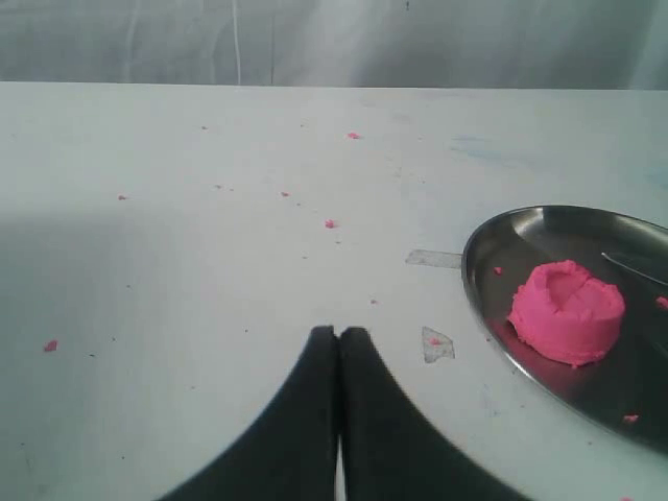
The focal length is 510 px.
farther of the spot at (520,435) and the spot at (374,326): the spot at (374,326)
the spot at (103,302) camera depth: 13.6 inches
the spot at (338,241) observed depth: 16.6 inches
farther item, the spot at (508,174) vs the spot at (508,311): the spot at (508,174)
the spot at (514,269) depth: 16.3 inches
3D distance between the spot at (508,311) and the spot at (374,326): 4.1 inches
est. distance the spot at (514,269) to the spot at (338,241): 5.6 inches
